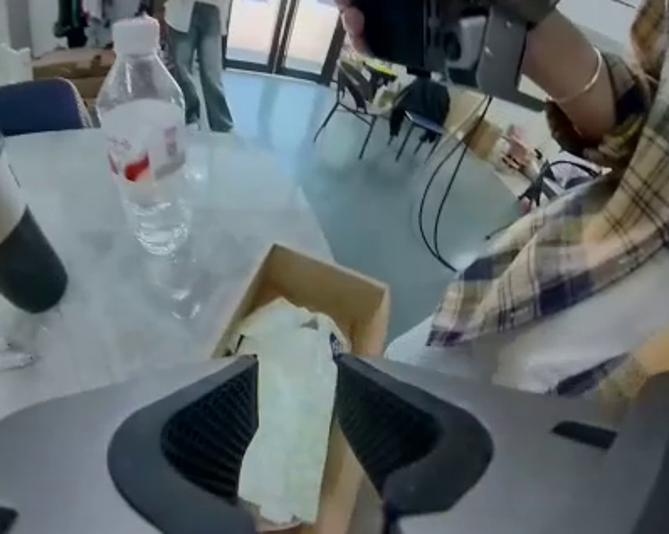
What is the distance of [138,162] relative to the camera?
169mm

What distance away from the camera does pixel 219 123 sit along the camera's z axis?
1.641 metres

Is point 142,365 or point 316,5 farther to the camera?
point 316,5

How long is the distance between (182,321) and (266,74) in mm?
3805

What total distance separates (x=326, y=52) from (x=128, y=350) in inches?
157.81

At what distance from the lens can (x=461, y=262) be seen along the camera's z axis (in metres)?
1.682

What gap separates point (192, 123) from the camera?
1.679m

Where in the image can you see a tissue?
[286,440]

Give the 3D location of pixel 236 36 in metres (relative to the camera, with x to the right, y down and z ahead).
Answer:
(-1.180, -2.933, 2.279)

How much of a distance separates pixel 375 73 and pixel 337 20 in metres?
0.911

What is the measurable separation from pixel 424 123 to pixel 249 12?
8.707ft

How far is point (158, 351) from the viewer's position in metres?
0.221

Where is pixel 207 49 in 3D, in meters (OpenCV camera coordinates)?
(-0.859, -1.522, 1.249)

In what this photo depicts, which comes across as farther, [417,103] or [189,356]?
[417,103]

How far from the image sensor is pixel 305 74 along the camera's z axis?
2993 mm

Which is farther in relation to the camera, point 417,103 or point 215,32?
point 417,103

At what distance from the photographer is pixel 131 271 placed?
0.813ft

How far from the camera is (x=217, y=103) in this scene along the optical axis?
1.533 m
